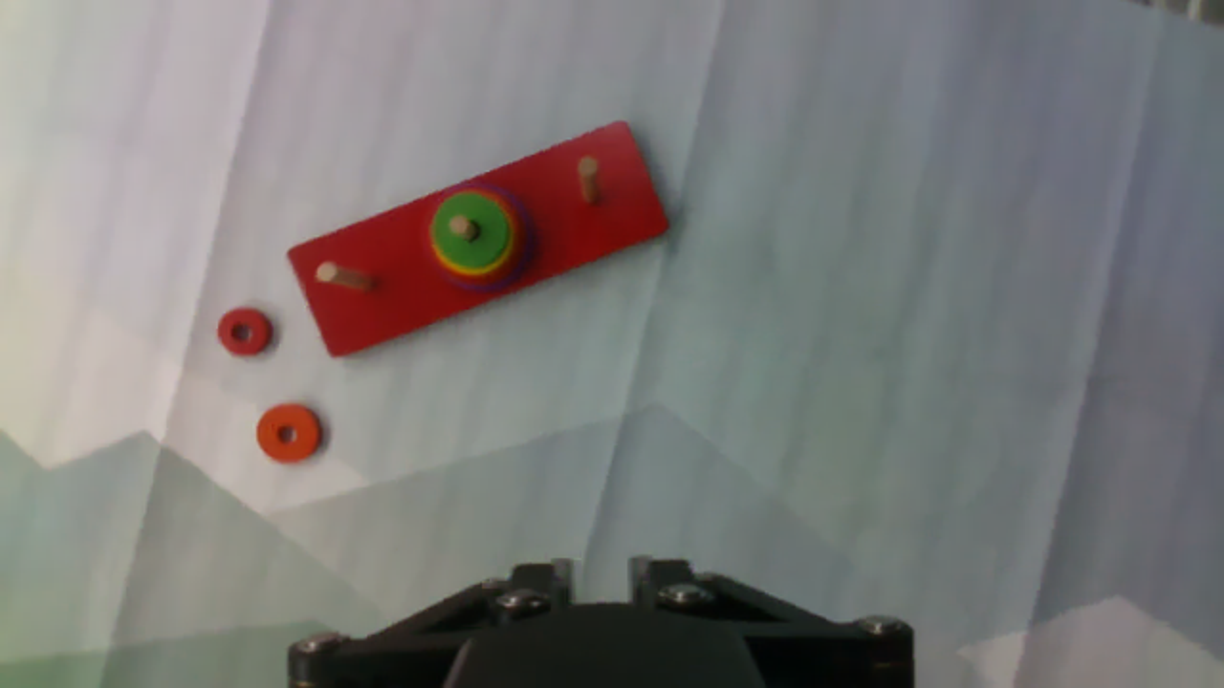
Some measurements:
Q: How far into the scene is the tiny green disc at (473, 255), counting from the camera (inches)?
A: 15.3 in
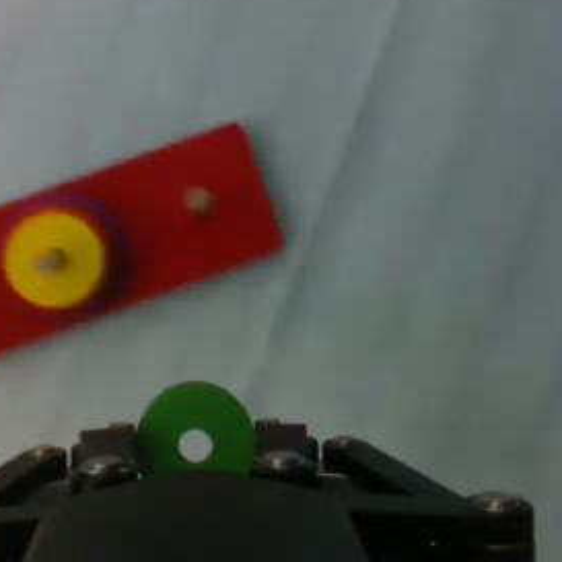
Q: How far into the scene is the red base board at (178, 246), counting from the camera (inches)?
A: 12.9 in
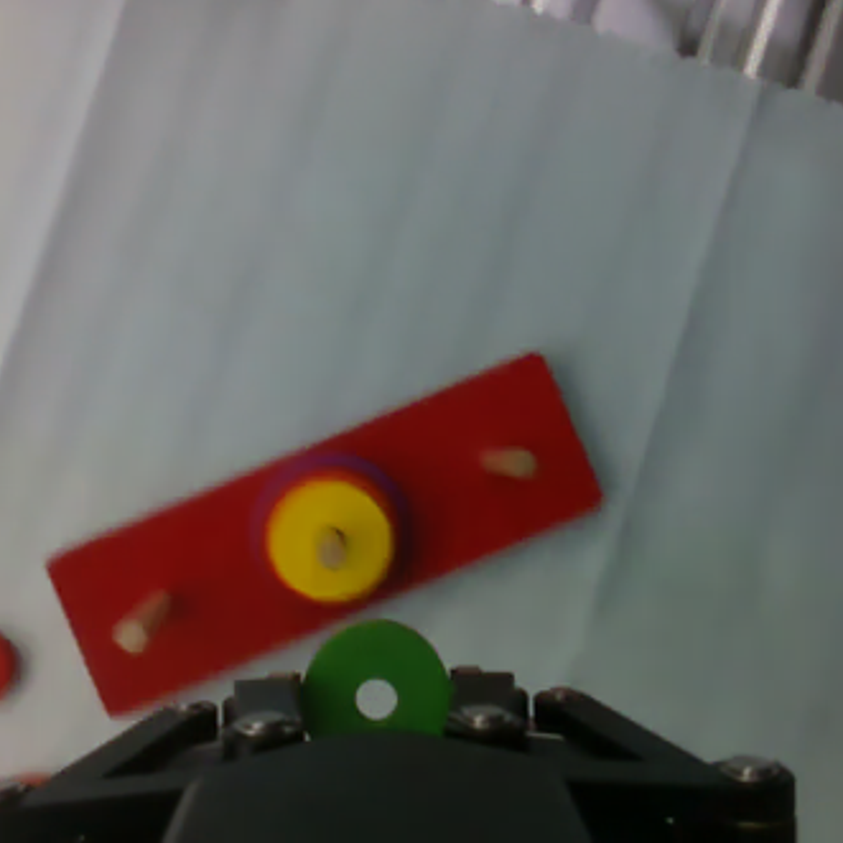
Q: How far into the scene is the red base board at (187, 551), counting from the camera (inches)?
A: 14.8 in
